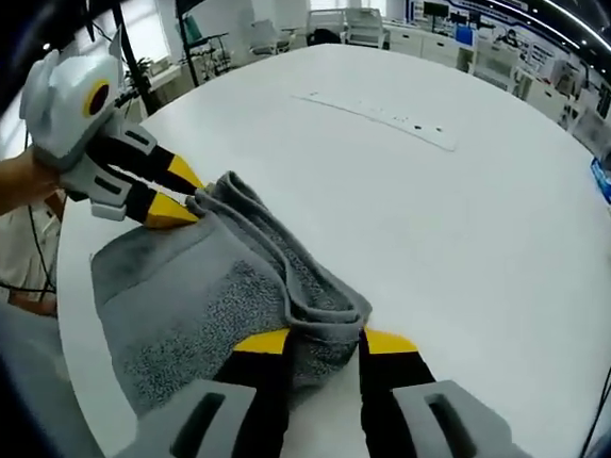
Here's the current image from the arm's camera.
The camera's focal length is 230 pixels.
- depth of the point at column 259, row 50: 2.403 m
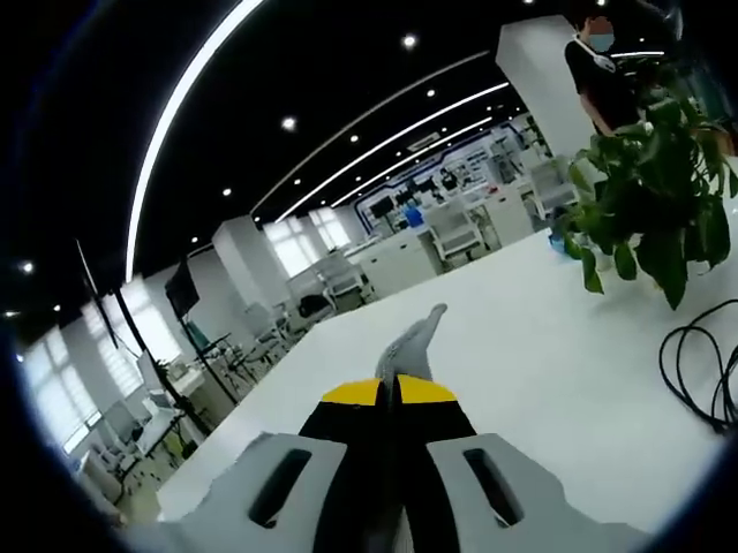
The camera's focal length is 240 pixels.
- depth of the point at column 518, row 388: 0.297 m
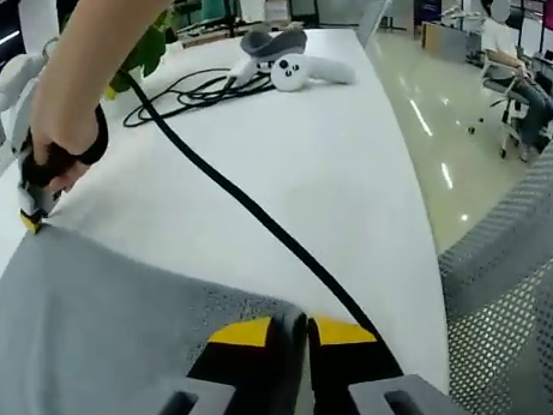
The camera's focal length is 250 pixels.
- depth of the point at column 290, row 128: 0.280 m
